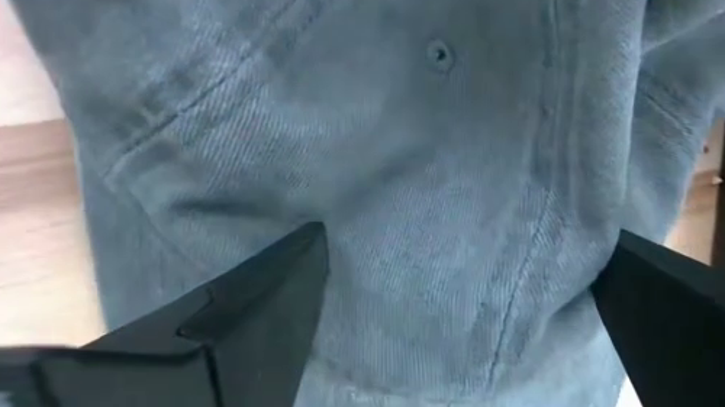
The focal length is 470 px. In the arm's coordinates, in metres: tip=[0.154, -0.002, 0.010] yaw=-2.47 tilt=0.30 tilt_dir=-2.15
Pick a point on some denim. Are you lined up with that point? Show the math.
Denim: at (442, 80)
Spot straight below the gripper: (474, 249)
Gap right in the image ≈ -0.006 m
Gap up in the image ≈ 0.038 m
Image right, in the arm's axes = (cos(yaw), sin(yaw)) = (cos(-2.47), sin(-2.47)) = (-0.783, -0.622)
Image up, in the arm's axes = (-sin(yaw), cos(yaw)) = (0.622, -0.783)
Move = gap right * image right + gap up * image up = -0.006 * (-0.783, -0.622) + 0.038 * (0.622, -0.783) = (0.028, -0.026) m
Goal = tip + move = (0.154, -0.002) + (0.028, -0.026) = (0.182, -0.028) m
Length of the move = sqrt(0.028^2 + (-0.026)^2) = 0.038 m
Lined up (within 0.02 m)? 0.038 >= 0.02, so no
